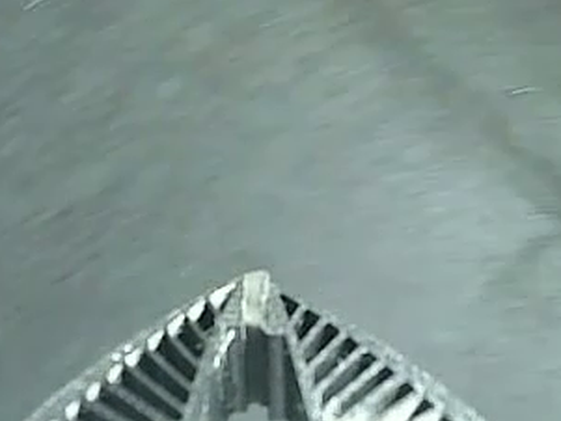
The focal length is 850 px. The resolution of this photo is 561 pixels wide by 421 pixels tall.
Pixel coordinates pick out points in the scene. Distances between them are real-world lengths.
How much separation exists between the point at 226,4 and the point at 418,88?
55 millimetres

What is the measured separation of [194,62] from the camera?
0.211 metres

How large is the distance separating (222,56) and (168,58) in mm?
13

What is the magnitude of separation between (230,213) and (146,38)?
0.169 ft

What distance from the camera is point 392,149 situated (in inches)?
8.20

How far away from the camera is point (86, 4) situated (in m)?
0.213

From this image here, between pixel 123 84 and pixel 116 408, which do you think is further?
pixel 123 84

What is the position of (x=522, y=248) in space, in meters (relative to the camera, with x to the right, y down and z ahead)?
(0.057, 0.009, 0.197)

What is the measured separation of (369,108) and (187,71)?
47mm

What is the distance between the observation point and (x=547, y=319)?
189 mm

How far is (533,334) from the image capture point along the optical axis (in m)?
0.188

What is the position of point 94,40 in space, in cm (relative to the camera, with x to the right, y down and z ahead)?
(-4.6, -4.2, 20.9)

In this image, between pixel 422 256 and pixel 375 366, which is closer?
pixel 375 366

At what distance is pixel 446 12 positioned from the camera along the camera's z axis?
0.228 metres

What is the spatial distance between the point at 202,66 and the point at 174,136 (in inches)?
0.85

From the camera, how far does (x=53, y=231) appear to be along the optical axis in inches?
7.35

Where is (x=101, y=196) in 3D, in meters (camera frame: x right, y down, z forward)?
(-0.040, -0.003, 0.192)

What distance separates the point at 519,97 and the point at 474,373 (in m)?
0.075

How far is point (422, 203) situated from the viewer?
0.203 meters

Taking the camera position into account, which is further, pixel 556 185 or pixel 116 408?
pixel 556 185

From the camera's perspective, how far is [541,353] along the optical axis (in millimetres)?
186
